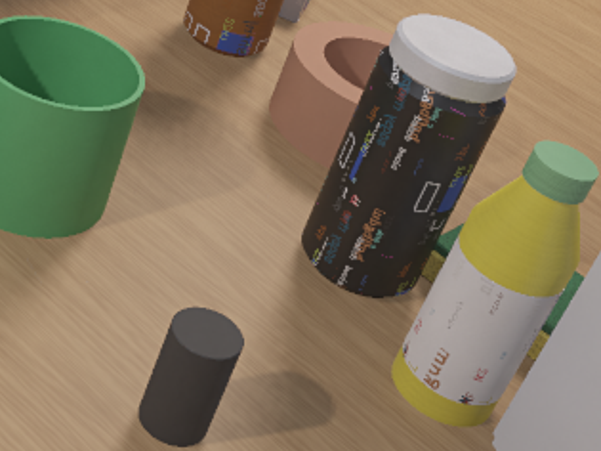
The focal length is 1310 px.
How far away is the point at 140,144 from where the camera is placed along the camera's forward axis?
2.490 ft

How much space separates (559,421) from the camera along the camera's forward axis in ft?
2.00

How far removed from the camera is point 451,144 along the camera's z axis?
65.5 centimetres

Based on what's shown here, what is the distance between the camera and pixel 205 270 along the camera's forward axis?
2.242 ft

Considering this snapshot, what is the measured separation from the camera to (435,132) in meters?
0.65

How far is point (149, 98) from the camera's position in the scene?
805 mm

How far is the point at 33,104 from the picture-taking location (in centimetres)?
61.0

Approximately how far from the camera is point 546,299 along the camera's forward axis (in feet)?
2.02

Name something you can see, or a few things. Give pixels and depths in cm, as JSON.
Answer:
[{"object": "mug", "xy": [27, 138], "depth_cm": 62.0}, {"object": "cylinder", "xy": [189, 377], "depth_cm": 55.1}]
